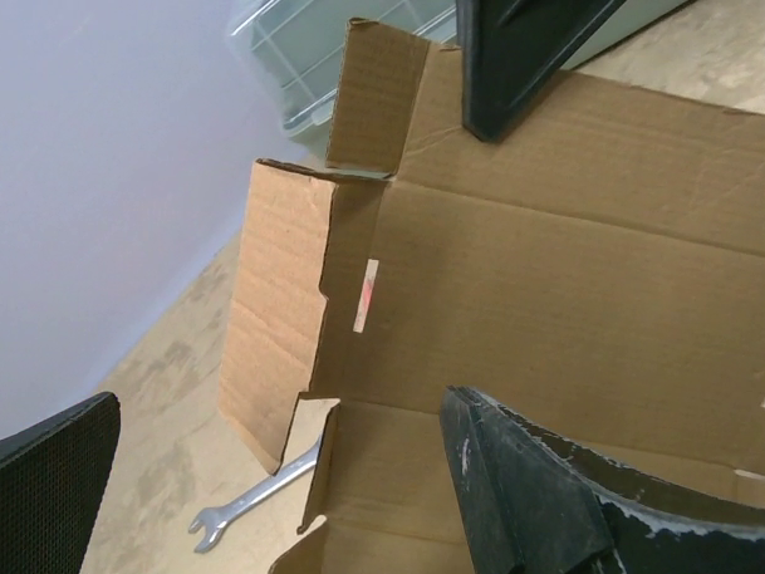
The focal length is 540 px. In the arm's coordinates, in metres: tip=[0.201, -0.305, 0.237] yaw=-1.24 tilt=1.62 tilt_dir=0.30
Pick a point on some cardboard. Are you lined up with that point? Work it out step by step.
Cardboard: pixel (607, 251)
Where the gripper would land, going straight down: (294, 399)
Error right in the image ≈ 0.090 m
Error up in the image ≈ 0.065 m
Image right, in the arm's axes = (cos(yaw), sin(yaw)) = (cos(-1.24), sin(-1.24)) = (0.325, -0.946)
Image up, in the arm's axes = (-sin(yaw), cos(yaw)) = (0.946, 0.325)
Move = error right · image right + error up · image up = 0.090 · (0.325, -0.946) + 0.065 · (0.946, 0.325) = (0.091, -0.064) m
Target = tip + move = (0.201, -0.305) + (0.091, -0.064) = (0.292, -0.369) m
Length of the move = √(0.091² + (-0.064)²) = 0.111 m
Lined up (within 0.02 m)? 0.111 ≥ 0.02, so no
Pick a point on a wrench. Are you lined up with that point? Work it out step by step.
Wrench: pixel (214, 518)
Where the gripper would land, going straight down: (294, 399)
Error right in the image ≈ -0.253 m
Error up in the image ≈ 0.106 m, ignoring height (the point only appears below the landing spot because of the viewpoint)
Image right, in the arm's axes = (cos(yaw), sin(yaw)) = (cos(-1.24), sin(-1.24)) = (0.325, -0.946)
Image up, in the arm's axes = (-sin(yaw), cos(yaw)) = (0.946, 0.325)
Move = error right · image right + error up · image up = -0.253 · (0.325, -0.946) + 0.106 · (0.946, 0.325) = (0.018, 0.274) m
Target = tip + move = (0.201, -0.305) + (0.018, 0.274) = (0.219, -0.031) m
Length of the move = √(0.018² + 0.274²) = 0.275 m
Lined up (within 0.02 m)? 0.275 ≥ 0.02, so no
